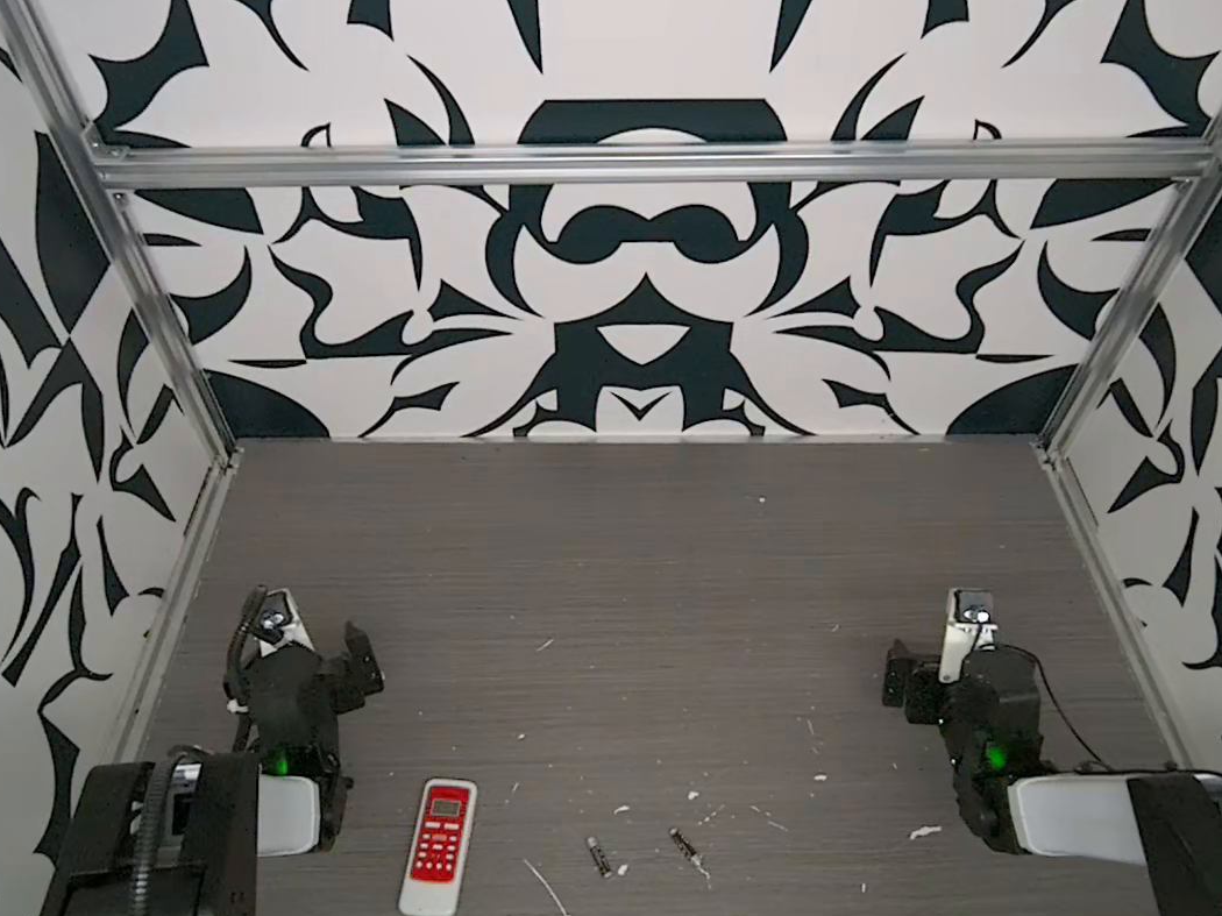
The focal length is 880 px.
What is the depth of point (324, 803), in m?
0.72
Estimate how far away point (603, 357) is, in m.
1.17
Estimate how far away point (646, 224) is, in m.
1.02
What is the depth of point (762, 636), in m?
1.03
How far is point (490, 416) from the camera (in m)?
1.25
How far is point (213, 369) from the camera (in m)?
1.18
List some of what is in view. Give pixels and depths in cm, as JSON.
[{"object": "white red remote control", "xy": [440, 839], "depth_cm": 86.5}, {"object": "aluminium frame rail", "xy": [448, 156], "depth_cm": 95.3}]
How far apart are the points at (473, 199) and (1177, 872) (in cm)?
88.8
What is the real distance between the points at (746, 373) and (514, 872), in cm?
69.9
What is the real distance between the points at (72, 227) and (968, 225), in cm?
100.2
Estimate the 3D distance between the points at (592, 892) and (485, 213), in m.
0.74
